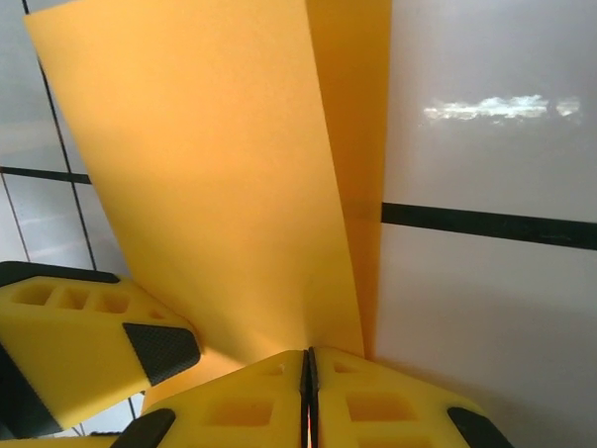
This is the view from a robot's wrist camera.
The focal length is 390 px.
Ranking the sheet located at 232,182 and the table located at 499,301 by distance from the camera, which comes out farther? Format: JSON
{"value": "sheet"}
Find the distance between point 48,322 and the camera. I need it in centimetres. Format: JSON
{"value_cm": 11.0}
What depth does the camera see point 248,310 at (centimetres)? Format: JSON
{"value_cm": 10.6}
Which is nearest the camera out of point 245,146 and point 58,371? Format: JSON
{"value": "point 245,146"}
